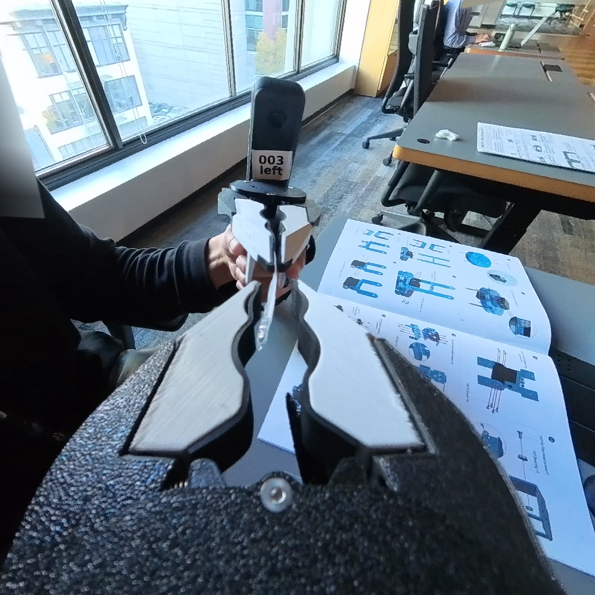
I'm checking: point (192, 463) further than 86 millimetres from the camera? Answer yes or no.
no
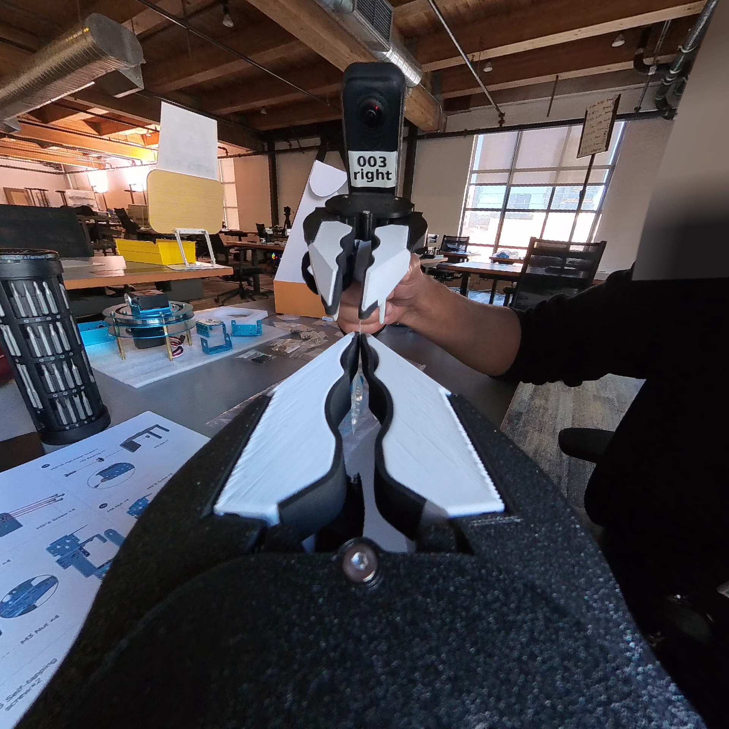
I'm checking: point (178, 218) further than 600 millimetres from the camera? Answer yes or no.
yes
